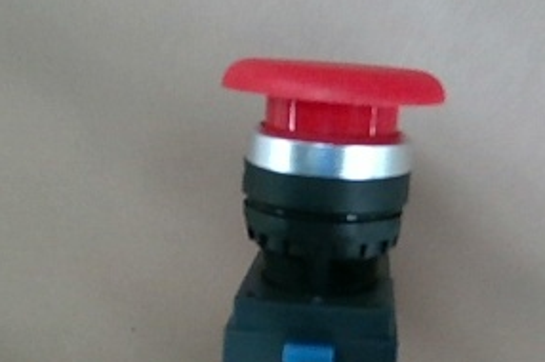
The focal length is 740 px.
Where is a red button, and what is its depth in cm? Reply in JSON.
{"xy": [321, 101], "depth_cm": 12.3}
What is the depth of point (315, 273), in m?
0.125
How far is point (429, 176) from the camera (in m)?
0.287
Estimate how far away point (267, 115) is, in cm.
12.8
